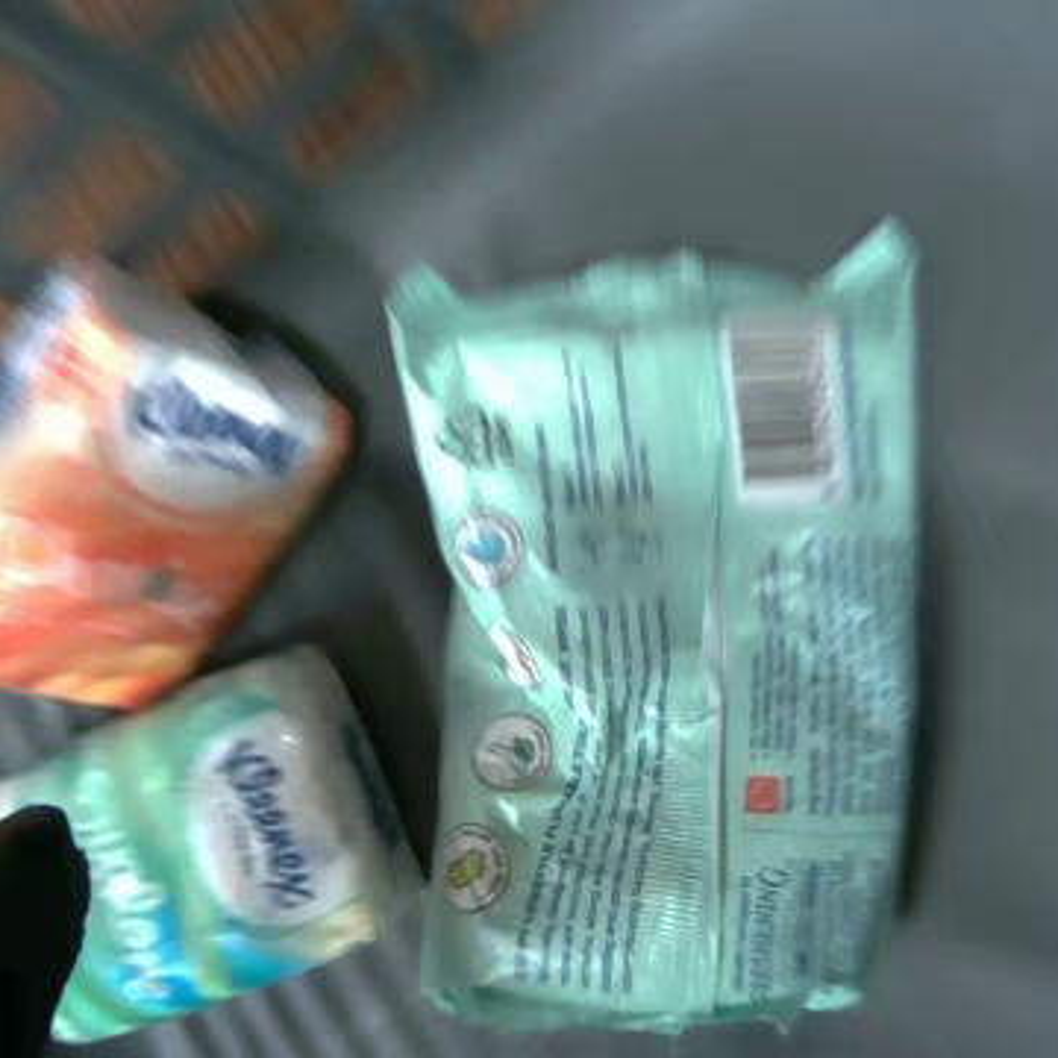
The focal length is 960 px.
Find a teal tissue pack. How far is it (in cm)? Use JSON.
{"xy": [224, 839], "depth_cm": 16.1}
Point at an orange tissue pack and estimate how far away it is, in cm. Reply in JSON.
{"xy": [92, 483], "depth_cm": 14.7}
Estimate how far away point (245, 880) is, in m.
0.160
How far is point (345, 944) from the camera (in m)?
0.160
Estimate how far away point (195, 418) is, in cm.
15.0
